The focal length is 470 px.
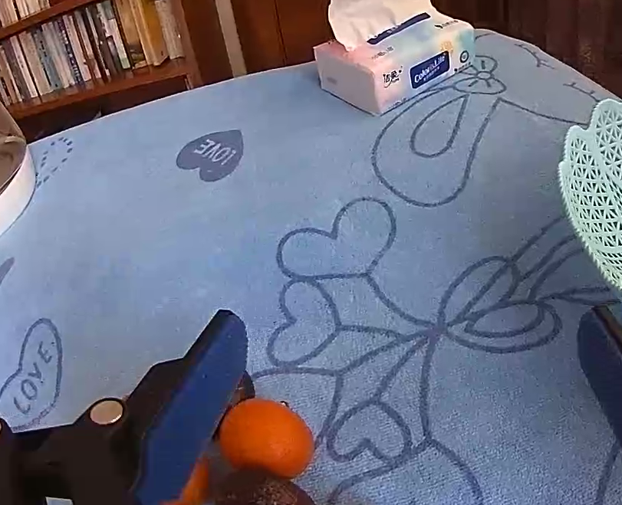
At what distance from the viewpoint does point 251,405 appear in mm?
187

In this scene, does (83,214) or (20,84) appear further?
(20,84)

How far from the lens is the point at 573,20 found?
0.762 metres

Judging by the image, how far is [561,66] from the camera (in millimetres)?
403

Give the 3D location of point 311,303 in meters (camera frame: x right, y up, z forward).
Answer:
(0.000, -0.028, 0.260)

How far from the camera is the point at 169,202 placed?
0.355m

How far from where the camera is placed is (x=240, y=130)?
16.36 inches

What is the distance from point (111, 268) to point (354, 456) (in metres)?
0.212

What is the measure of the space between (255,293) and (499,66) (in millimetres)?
320

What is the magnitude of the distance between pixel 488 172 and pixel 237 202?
178mm

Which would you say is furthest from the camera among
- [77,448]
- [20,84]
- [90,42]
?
[20,84]

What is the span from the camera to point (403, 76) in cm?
37.5

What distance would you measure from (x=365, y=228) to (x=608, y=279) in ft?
0.511

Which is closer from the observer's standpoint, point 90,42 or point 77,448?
point 77,448

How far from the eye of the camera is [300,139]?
38.0cm

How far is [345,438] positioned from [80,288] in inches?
8.39

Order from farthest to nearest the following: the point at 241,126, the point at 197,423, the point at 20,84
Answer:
the point at 20,84, the point at 241,126, the point at 197,423

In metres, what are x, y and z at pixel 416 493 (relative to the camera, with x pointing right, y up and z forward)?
(0.038, -0.102, 0.176)

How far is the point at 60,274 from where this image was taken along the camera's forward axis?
320 mm

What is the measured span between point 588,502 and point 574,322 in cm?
9.6

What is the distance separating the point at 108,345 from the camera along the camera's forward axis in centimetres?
26.7

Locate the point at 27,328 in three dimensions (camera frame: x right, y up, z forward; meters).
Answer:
(-0.202, -0.059, 0.288)

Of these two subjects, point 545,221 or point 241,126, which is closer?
point 545,221
